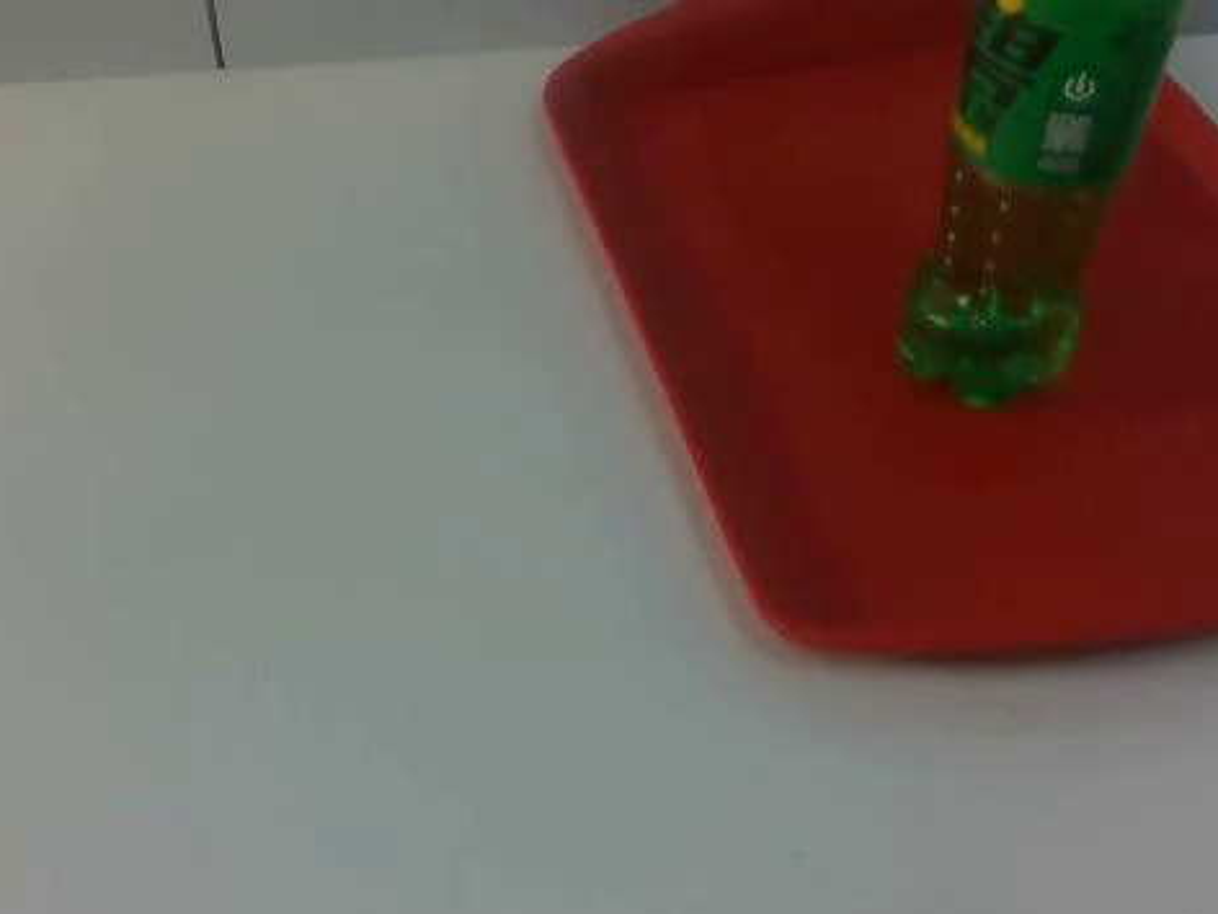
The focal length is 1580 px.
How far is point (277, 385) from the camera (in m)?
0.59
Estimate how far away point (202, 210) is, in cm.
66.7
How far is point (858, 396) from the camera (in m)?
0.57
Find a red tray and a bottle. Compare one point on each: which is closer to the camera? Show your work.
Red tray: at (754, 143), depth ≈ 67.2 cm
Bottle: at (1059, 89), depth ≈ 45.9 cm
Comparison: 45.9 < 67.2
Closer: bottle
